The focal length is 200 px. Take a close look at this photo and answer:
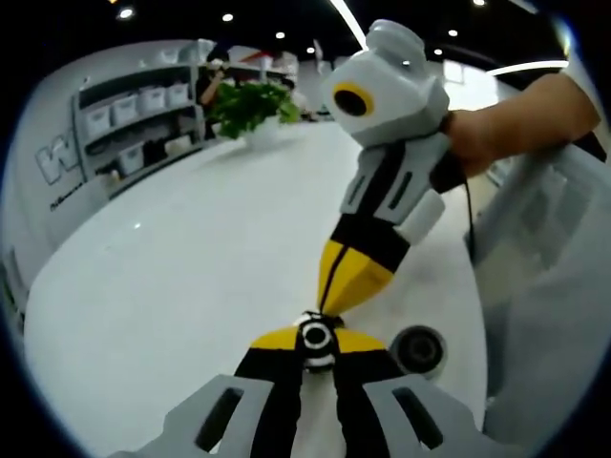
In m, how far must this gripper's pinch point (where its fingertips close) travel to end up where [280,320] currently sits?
0.05

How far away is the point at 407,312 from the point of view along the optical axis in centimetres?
14.7

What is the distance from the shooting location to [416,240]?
0.10 meters

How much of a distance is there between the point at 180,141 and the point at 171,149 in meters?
0.17

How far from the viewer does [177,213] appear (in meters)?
0.34

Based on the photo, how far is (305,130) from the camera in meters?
1.14

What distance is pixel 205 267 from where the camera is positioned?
8.29 inches

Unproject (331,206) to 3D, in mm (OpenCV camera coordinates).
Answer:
(30, -42, 302)

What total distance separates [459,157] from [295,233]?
0.20 metres

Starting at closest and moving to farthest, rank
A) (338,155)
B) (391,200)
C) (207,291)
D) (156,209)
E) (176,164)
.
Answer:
(391,200) → (207,291) → (156,209) → (338,155) → (176,164)

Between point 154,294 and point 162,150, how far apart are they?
229.8 cm

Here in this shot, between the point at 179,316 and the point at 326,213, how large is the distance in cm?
22.8

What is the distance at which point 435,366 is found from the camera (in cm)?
9.0

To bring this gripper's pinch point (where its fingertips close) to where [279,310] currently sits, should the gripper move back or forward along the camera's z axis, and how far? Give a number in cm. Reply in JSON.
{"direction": "forward", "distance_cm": 4.7}

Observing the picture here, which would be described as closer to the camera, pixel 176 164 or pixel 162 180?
pixel 162 180

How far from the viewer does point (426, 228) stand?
101 millimetres

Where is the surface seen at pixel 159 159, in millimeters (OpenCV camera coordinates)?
(-1667, -826, 1659)

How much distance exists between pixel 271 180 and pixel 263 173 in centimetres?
7.1

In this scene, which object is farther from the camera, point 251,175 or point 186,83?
point 186,83

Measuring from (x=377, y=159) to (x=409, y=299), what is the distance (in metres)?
0.12

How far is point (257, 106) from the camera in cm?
59.0

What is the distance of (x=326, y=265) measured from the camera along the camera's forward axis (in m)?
0.14

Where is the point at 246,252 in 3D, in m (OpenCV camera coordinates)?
(-0.076, 0.020, 0.229)

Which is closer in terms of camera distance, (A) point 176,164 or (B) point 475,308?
(B) point 475,308

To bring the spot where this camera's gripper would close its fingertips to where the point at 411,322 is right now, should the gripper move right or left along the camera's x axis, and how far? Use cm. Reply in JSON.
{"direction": "right", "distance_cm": 7.7}

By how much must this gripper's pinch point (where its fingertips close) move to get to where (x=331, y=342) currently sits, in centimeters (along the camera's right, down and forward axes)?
(0.9, 1.0, 0.1)

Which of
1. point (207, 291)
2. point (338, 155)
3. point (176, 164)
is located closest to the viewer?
point (207, 291)
